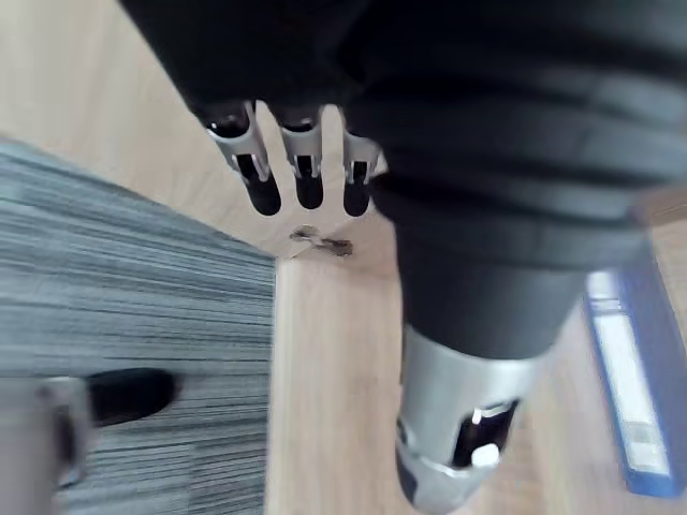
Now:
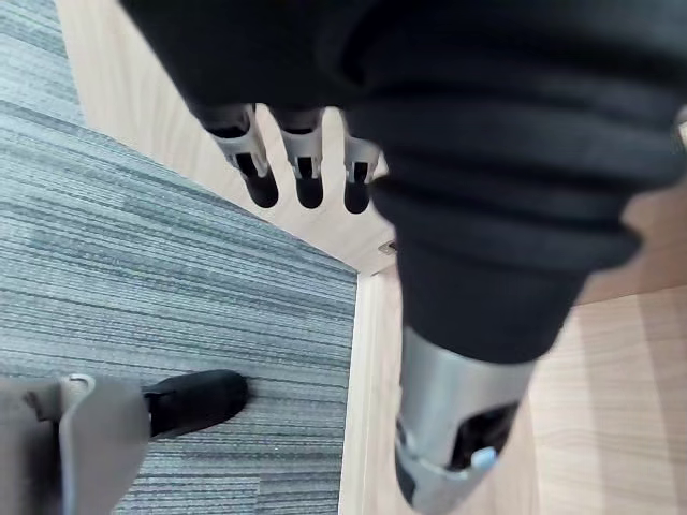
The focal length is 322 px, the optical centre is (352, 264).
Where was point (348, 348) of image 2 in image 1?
[268, 325]
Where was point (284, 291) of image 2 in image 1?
[201, 277]
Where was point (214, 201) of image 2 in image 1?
[119, 191]
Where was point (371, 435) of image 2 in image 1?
[292, 396]
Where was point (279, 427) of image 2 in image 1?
[207, 400]
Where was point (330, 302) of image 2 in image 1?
[248, 285]
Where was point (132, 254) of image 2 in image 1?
[36, 248]
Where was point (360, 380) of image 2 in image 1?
[280, 352]
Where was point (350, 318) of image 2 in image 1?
[269, 298]
